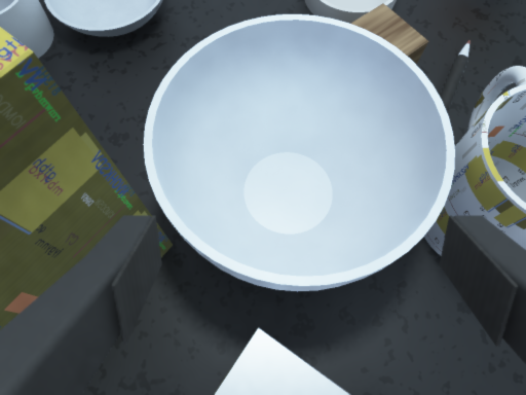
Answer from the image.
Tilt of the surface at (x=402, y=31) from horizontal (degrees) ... 0 deg
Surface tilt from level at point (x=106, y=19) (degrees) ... 0 deg
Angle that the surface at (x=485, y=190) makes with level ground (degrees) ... 90 deg
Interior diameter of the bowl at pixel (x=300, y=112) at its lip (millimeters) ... 161 mm
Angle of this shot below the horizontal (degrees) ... 68 deg
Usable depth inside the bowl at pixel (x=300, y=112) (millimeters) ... 86 mm
